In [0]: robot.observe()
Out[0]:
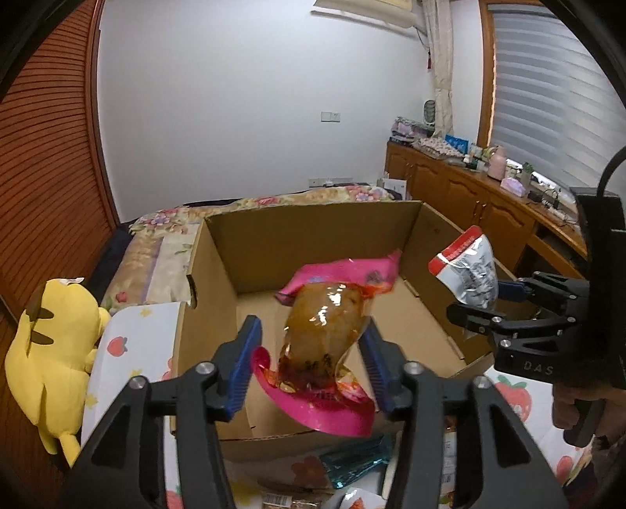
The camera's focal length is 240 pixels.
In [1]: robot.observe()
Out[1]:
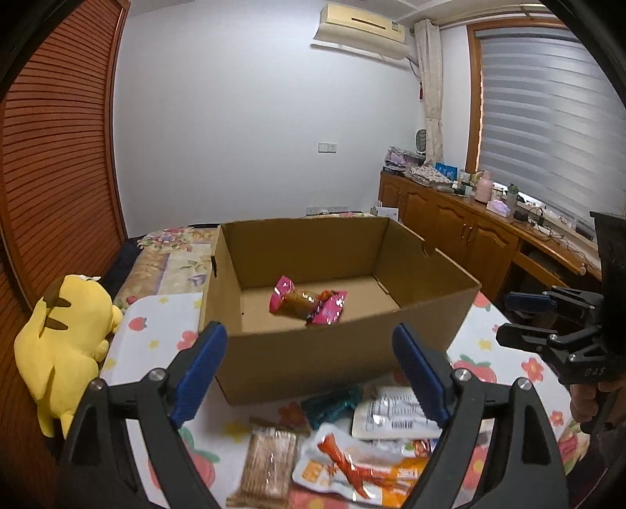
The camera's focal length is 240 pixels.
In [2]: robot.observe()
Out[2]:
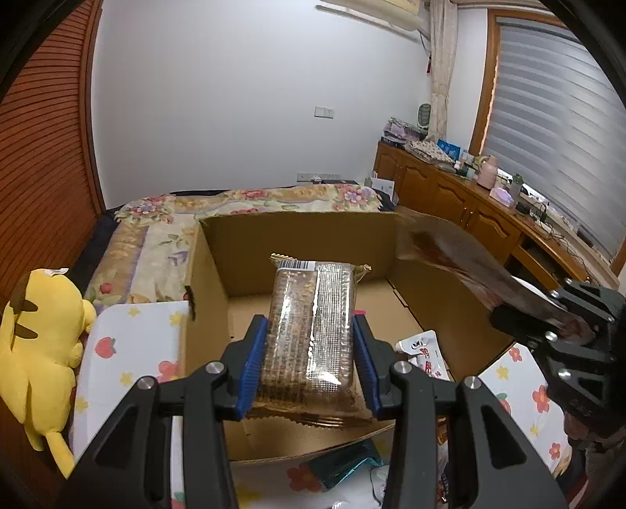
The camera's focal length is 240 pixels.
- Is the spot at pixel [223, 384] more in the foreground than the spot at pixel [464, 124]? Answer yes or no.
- yes
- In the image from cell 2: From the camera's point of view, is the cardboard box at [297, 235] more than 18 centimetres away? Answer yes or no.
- yes
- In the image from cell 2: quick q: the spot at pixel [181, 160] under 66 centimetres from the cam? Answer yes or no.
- no
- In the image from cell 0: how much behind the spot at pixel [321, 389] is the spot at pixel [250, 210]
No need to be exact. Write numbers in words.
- seventeen centimetres
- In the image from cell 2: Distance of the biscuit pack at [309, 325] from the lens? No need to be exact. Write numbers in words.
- eleven centimetres
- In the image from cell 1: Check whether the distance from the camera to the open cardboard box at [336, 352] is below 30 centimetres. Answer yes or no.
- yes
